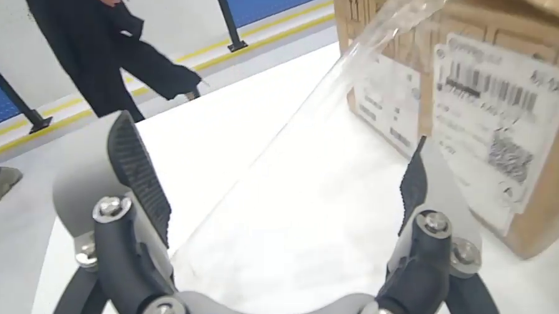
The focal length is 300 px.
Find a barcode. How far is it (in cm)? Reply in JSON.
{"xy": [467, 78], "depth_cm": 17.6}
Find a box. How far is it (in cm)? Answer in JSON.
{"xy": [534, 76], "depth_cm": 13.6}
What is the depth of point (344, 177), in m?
0.30
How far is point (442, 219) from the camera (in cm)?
8.4
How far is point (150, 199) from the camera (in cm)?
10.2
